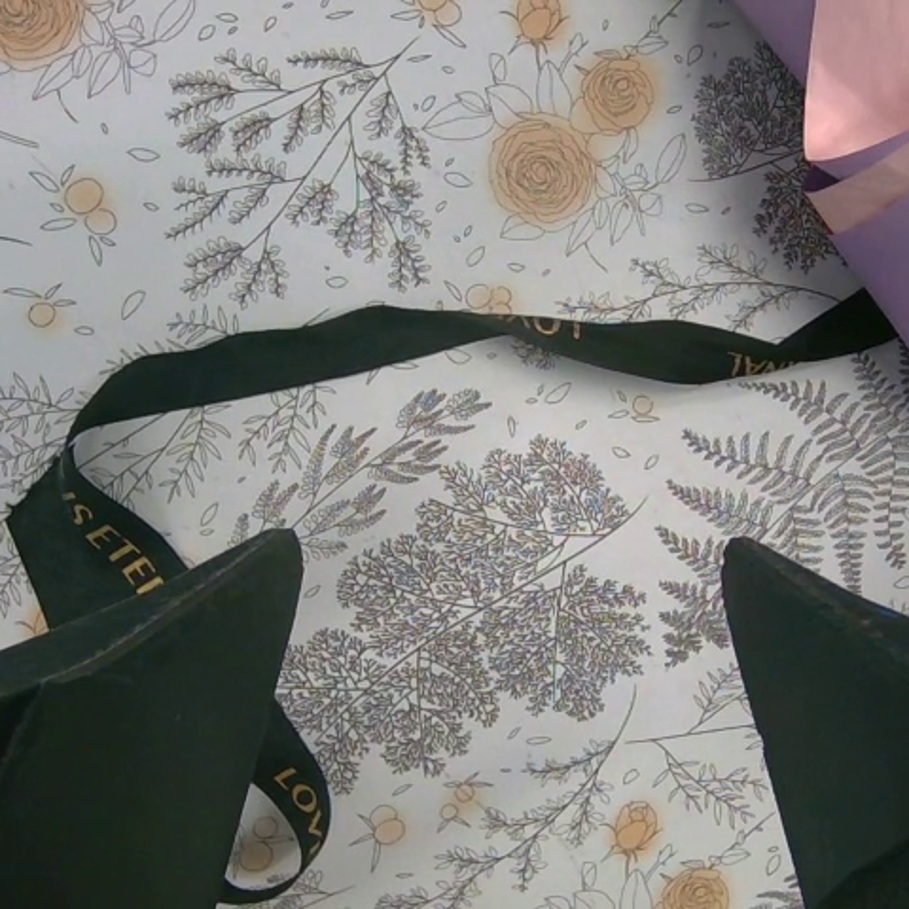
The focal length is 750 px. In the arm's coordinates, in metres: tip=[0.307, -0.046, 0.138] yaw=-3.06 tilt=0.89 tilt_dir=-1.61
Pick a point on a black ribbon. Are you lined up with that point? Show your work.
Black ribbon: pixel (89, 553)
Where the gripper would land if lowered vertically: (463, 511)
Gap right in the image ≈ -0.127 m
Gap up in the image ≈ -0.014 m
Image right, in the arm's axes = (cos(yaw), sin(yaw)) = (cos(-3.06), sin(-3.06)) = (-0.997, -0.082)
Image up, in the arm's axes = (-sin(yaw), cos(yaw)) = (0.082, -0.997)
Move = gap right * image right + gap up * image up = -0.127 * (-0.997, -0.082) + (-0.014) * (0.082, -0.997) = (0.125, 0.024) m
New position = tip + move = (0.307, -0.046) + (0.125, 0.024) = (0.432, -0.022) m
Distance to move = sqrt(0.125^2 + 0.024^2) = 0.127 m
Lined up (within 0.02 m)? 0.127 >= 0.02, so no
